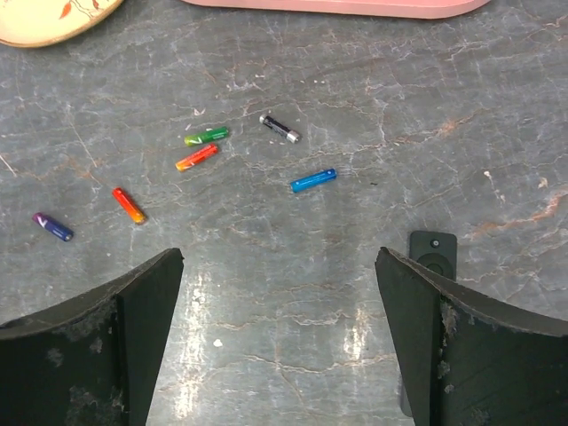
- does the spot at (80, 341) sit closer to the lens than the spot at (316, 145) does
Yes or no?
- Yes
- Where along the depth axis is the spot at (256, 246), counting from the camera in cm?
- Approximately 32.2 cm
- Give me the range from the camera to the spot at (288, 334). Measure in cm.
- Approximately 30.4 cm
- Is the spot at (488, 240) farther from the camera than the spot at (82, 150), or is it the other way around?
- The spot at (82, 150)
